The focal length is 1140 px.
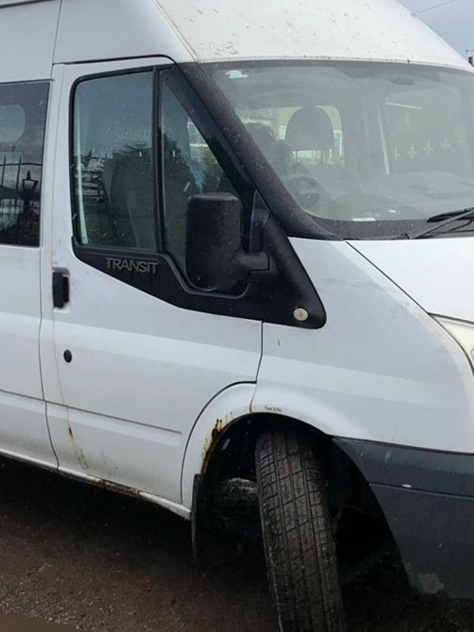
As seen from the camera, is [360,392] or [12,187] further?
[12,187]

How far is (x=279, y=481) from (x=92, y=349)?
108cm

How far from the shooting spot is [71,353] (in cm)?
458

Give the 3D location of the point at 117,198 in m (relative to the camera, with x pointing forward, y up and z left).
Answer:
(4.40, 0.45, 0.46)

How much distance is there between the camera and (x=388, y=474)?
11.6 ft

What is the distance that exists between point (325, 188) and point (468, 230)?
510mm

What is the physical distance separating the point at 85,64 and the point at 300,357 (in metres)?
1.60

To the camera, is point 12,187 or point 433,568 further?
point 12,187

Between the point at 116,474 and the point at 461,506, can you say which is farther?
the point at 116,474

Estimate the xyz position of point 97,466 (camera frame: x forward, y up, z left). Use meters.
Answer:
(4.64, -0.60, 0.56)

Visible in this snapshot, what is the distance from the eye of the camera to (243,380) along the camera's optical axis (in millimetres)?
3917

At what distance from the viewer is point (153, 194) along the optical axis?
13.9 ft

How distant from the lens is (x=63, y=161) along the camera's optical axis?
4.62m

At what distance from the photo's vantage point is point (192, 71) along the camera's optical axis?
4.11 metres

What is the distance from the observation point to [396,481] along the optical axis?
3.52m

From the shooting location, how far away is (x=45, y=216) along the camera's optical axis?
469 centimetres

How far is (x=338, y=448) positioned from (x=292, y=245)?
70 cm

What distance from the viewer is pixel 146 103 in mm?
4266

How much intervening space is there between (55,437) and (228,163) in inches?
59.9

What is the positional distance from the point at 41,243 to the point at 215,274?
1.11 m

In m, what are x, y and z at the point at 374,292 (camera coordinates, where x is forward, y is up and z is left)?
(3.55, 0.07, -0.43)
